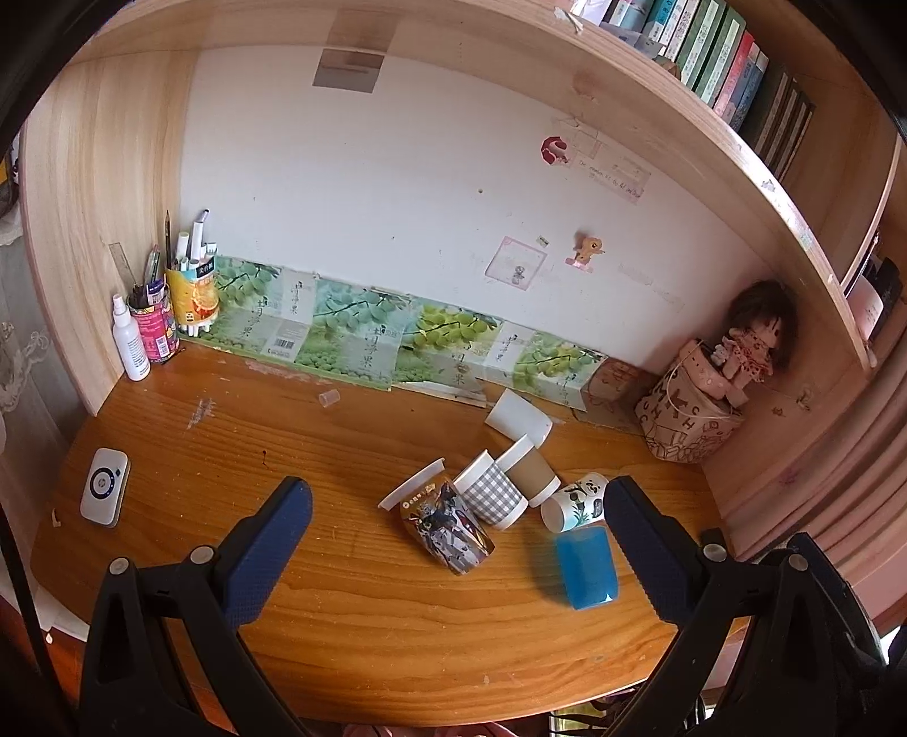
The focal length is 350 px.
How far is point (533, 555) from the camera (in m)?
0.391
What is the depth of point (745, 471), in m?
0.523
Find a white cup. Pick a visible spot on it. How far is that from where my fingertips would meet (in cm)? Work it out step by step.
Where the fingertips would meet: at (453, 469), depth ≈ 13.1 cm
White cup: at (515, 418), depth ≈ 48.7 cm
Ahead = object depth - fingertip depth = 48.7 - 13.1 = 35.6 cm
Right of the fingertips ≈ 8.6 cm
Down from the fingertips ≈ 2.1 cm
Distance = sqrt(ahead^2 + right^2 + down^2) = sqrt(35.6^2 + 8.6^2 + 2.1^2) = 36.7 cm
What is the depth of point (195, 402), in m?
0.370
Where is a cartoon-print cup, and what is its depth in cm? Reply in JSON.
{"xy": [577, 505], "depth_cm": 39.9}
